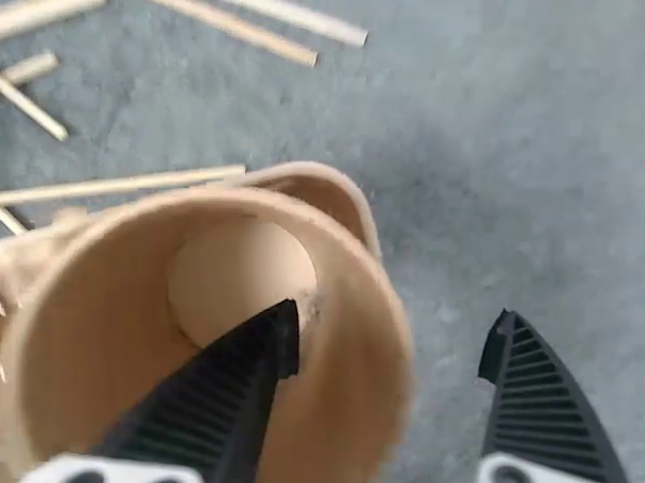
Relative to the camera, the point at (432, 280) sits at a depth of 28.7 centimeters.
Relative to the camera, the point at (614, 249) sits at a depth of 30.0 centimeters.
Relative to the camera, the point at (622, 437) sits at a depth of 30.2 centimeters.
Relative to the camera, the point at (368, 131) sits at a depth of 28.3 centimeters.
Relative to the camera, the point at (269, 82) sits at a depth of 27.8 centimeters.
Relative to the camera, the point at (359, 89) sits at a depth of 28.3 centimeters.
